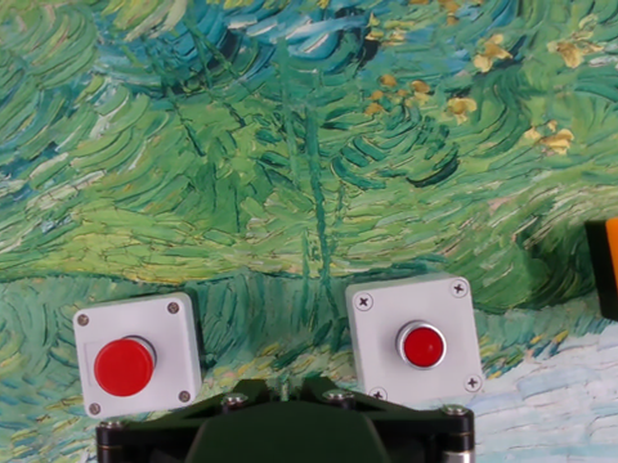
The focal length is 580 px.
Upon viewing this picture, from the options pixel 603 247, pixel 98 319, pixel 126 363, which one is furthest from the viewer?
pixel 603 247

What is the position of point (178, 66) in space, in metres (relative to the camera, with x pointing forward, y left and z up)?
(0.439, 0.099, 0.125)

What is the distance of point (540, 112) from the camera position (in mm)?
452

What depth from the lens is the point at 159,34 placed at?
43.9 cm

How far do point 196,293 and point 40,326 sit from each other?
0.120 m

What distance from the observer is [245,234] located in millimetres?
442

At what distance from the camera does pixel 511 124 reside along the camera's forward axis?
451 mm

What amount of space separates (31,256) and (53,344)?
0.224 feet

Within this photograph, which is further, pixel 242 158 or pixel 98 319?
pixel 242 158

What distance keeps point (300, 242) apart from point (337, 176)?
0.058 m

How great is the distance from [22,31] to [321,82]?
0.747 ft

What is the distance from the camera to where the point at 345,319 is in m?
0.445

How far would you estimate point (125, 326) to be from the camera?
37.1 centimetres

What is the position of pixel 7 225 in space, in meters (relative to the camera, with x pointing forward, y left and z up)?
(0.433, 0.228, 0.004)

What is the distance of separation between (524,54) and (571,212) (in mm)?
126

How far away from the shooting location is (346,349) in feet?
1.459

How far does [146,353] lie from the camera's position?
0.346 m

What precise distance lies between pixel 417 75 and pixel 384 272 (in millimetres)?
152

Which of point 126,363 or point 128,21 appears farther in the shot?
point 128,21

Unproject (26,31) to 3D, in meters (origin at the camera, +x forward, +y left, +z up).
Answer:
(0.434, 0.212, 0.150)

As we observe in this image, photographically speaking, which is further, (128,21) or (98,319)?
(128,21)

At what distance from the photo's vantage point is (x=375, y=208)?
44.6cm

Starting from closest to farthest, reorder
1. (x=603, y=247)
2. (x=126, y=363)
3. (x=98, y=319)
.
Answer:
(x=126, y=363)
(x=98, y=319)
(x=603, y=247)
